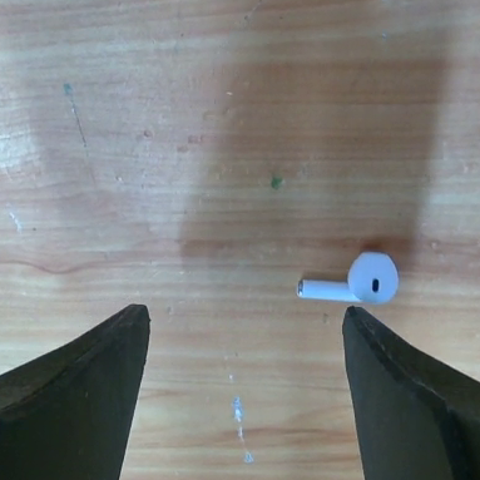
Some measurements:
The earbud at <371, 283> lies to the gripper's right.
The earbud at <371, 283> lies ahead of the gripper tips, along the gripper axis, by 13 mm.
